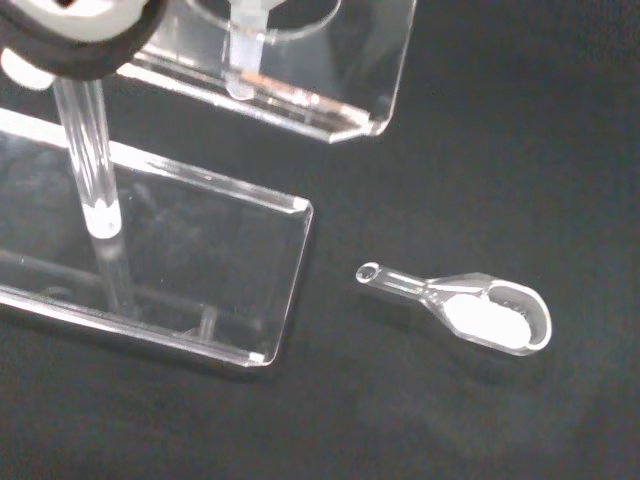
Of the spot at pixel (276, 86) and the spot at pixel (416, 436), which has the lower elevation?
The spot at pixel (416, 436).
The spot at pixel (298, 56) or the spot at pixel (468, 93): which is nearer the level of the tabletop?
The spot at pixel (468, 93).
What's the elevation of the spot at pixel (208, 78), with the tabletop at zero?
~6.9 inches.
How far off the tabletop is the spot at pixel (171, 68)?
~6.9 inches.
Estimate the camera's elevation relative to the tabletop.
~11.5 inches.
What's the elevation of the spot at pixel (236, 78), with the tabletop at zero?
~7.0 inches.
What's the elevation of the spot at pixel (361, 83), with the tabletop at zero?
~7.1 inches.
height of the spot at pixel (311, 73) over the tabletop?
~7.1 inches.
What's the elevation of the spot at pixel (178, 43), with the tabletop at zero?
~7.0 inches.
